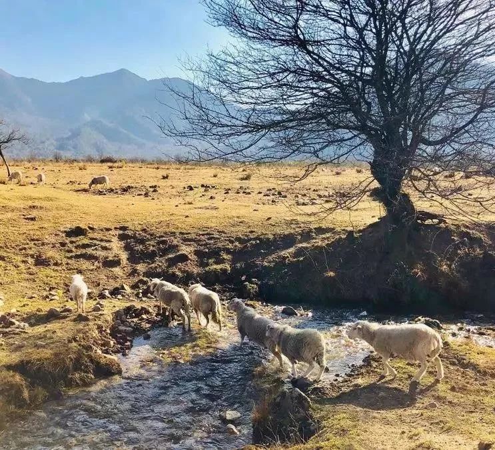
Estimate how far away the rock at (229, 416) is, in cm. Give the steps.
Edges: (219, 415), (241, 416)
Physical size ≈ 34.5 cm
Size in the image = √((241 - 219)² + (416 - 415)²) = 22 px
Focal length ≈ 430 px
Distance = focal length × physical size / size in the image = 430 × 34.5 / 22 = 674.3 cm
